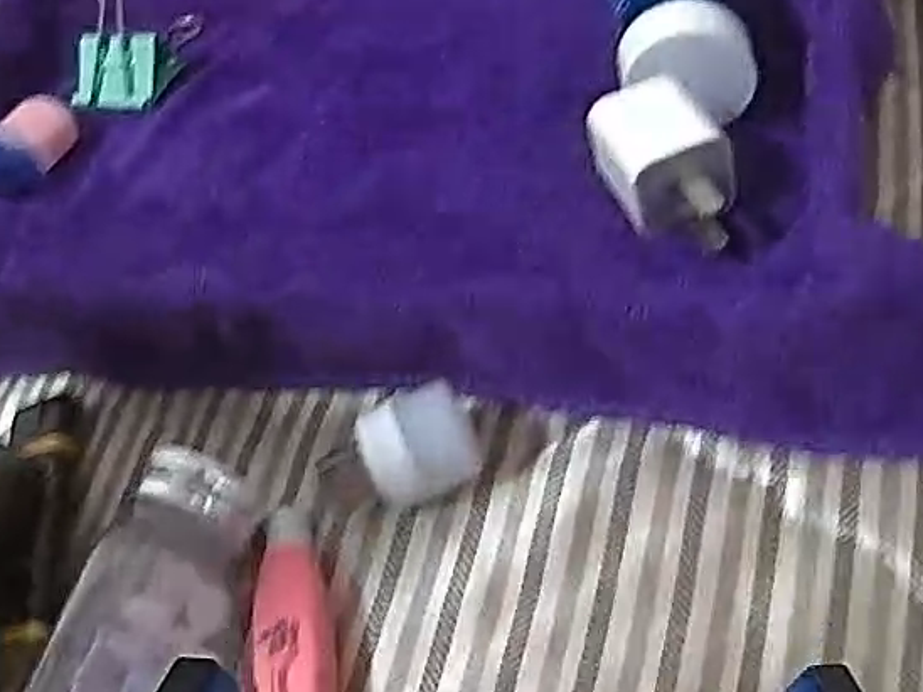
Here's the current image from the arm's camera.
Right or left: which way would the white charger plug need to move to be horizontally centred in the frame?
Left.

Robot gripper fingers open to 2 inches: is the white charger plug too wide to fit between them? Write 1 for yes and 0 for no.
0

